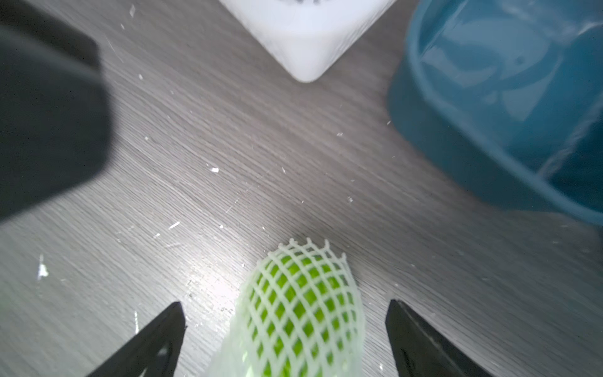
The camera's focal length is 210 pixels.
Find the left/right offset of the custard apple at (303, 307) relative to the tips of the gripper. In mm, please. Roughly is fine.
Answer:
6 to the right
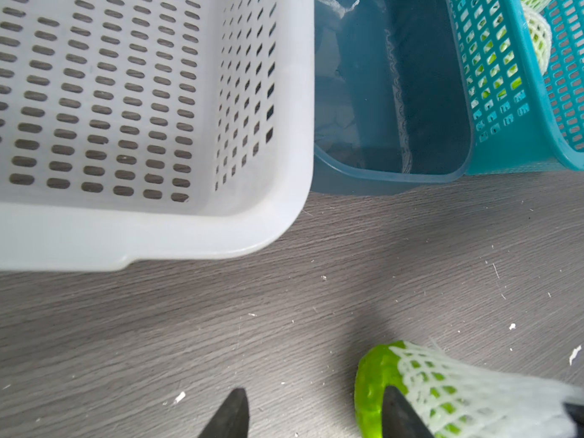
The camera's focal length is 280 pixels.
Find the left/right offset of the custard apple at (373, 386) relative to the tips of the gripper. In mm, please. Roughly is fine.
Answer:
41 to the right
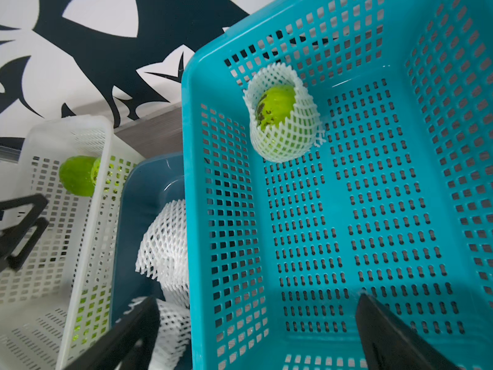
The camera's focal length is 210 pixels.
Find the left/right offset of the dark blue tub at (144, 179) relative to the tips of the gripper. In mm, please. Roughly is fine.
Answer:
180 to the left
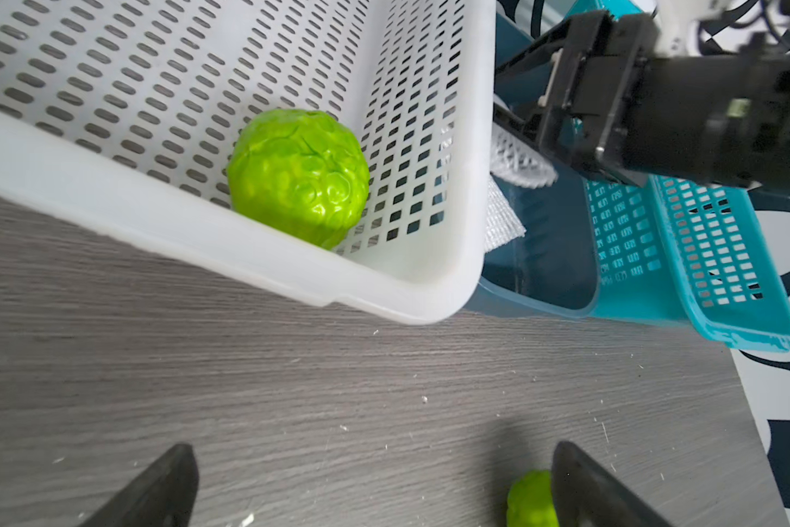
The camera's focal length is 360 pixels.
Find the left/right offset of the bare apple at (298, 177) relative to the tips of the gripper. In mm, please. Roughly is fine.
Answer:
29 to the left
